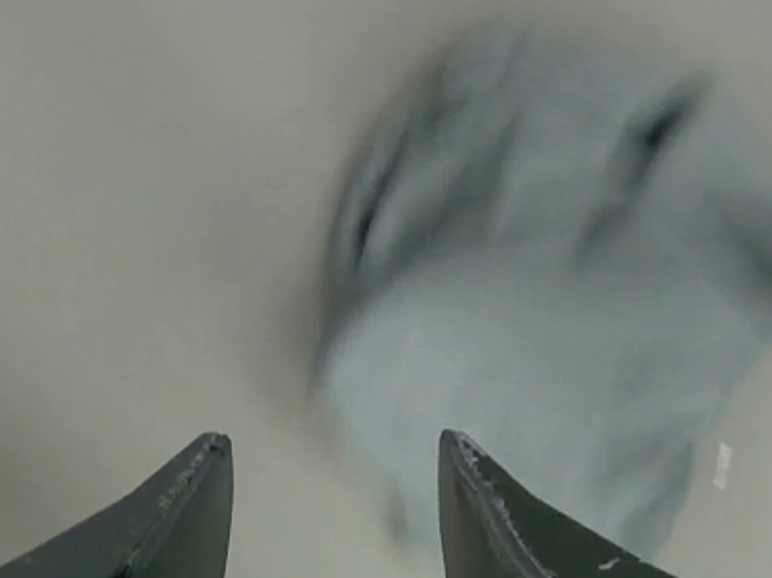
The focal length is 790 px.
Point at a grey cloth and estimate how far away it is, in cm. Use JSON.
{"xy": [569, 250], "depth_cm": 28.8}
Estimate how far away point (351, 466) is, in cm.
37.3
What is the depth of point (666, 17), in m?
0.361
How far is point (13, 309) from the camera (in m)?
0.356
